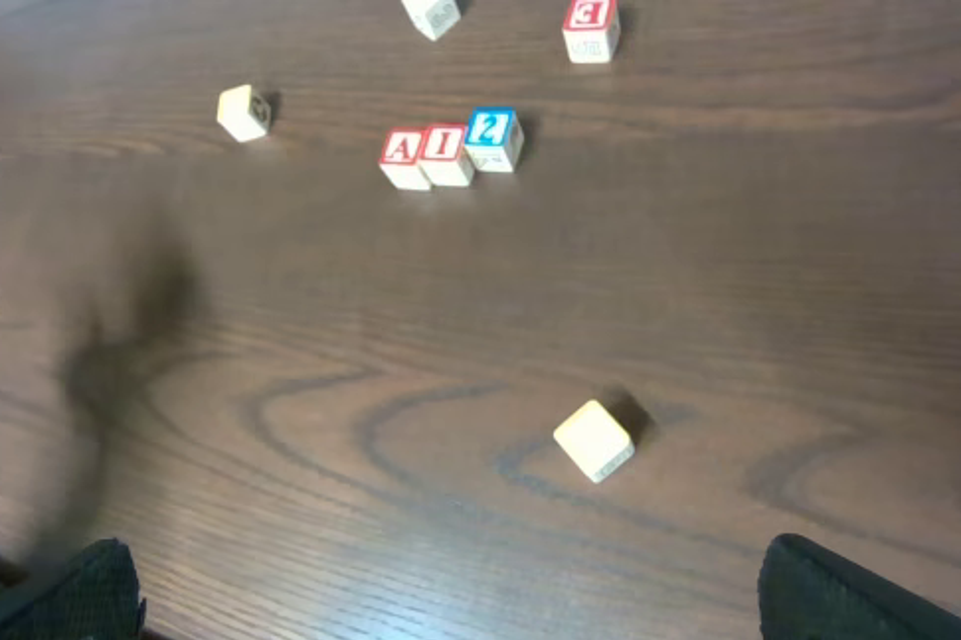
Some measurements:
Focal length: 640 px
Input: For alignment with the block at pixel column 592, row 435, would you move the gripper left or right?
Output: The block at pixel column 592, row 435? right.
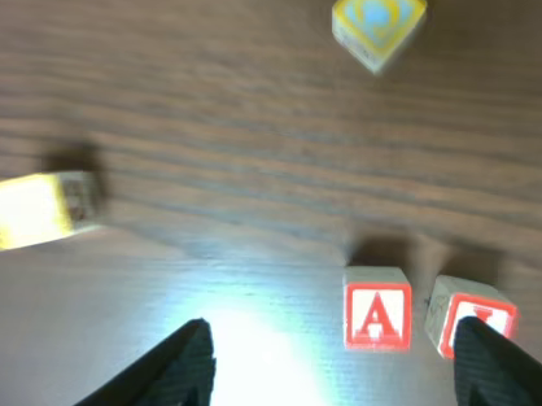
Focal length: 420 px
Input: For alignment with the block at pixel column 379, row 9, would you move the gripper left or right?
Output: The block at pixel column 379, row 9? right.
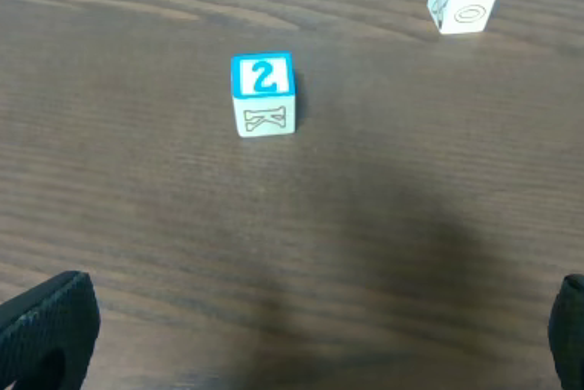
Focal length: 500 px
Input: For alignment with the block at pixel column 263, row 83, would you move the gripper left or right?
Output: The block at pixel column 263, row 83? left.
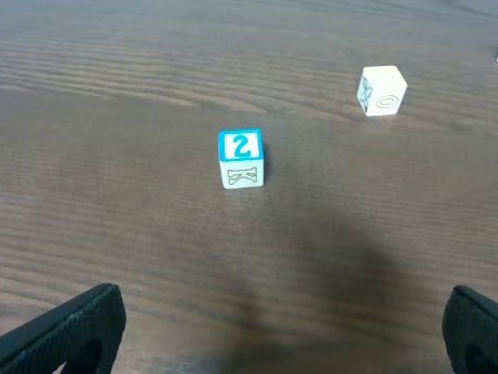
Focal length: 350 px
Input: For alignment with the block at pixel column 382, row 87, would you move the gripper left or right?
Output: The block at pixel column 382, row 87? right.
